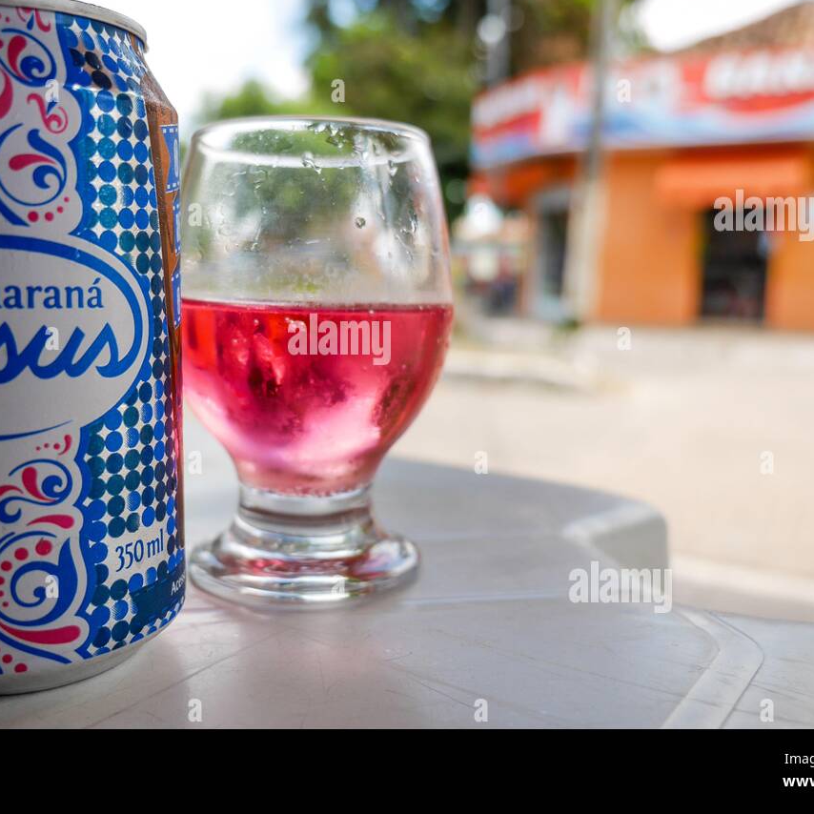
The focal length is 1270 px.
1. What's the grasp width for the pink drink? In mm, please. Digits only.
56
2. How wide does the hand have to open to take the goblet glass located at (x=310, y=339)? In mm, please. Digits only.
60
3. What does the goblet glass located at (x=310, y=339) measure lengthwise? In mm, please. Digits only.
110
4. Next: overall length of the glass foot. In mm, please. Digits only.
54
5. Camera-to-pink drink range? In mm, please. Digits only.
282
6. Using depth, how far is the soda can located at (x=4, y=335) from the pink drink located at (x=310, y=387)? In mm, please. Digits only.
81
